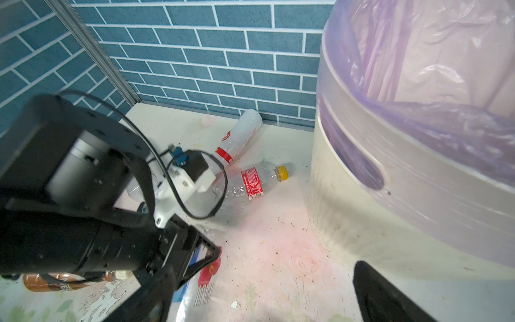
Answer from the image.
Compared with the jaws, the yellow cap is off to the right.
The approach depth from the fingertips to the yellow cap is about 288mm.
